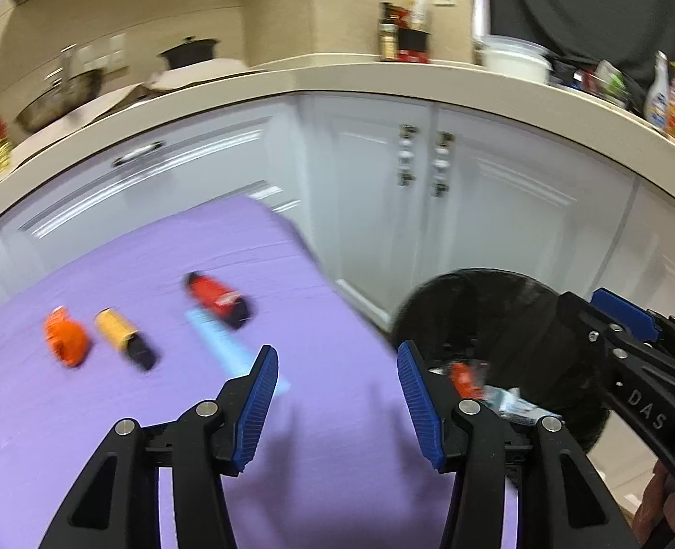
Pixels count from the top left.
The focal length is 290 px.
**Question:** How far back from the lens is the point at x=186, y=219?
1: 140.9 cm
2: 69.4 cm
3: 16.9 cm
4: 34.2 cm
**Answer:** 4

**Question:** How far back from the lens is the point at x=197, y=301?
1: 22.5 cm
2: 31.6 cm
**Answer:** 1

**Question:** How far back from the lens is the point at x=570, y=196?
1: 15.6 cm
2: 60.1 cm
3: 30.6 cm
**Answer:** 3

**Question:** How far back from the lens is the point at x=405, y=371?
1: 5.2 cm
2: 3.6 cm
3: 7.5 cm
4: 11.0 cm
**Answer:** 4

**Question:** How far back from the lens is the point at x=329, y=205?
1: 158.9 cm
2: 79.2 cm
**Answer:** 2

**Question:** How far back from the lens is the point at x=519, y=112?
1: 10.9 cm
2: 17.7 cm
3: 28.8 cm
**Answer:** 3

